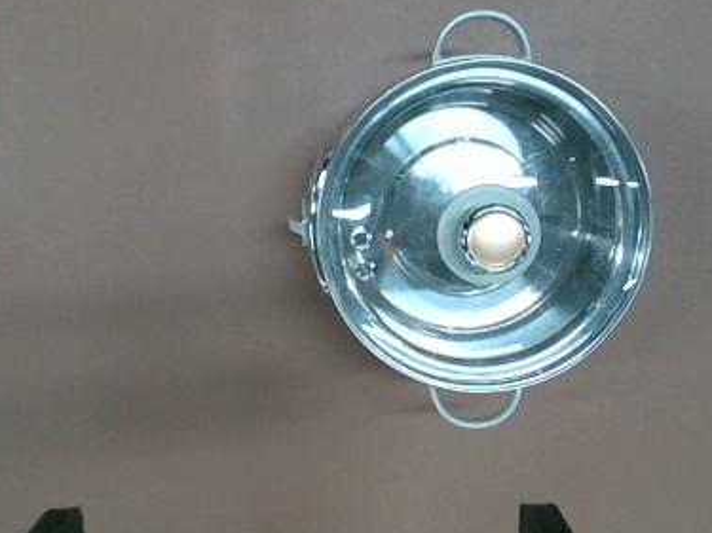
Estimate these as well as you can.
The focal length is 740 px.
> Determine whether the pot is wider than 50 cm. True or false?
false
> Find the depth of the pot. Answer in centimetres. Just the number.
47.9
